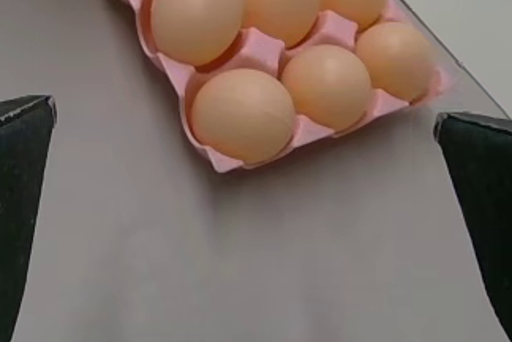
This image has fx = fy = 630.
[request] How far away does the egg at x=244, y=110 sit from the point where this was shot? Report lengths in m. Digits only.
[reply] 0.254
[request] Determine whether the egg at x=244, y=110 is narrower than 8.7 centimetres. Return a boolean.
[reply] true
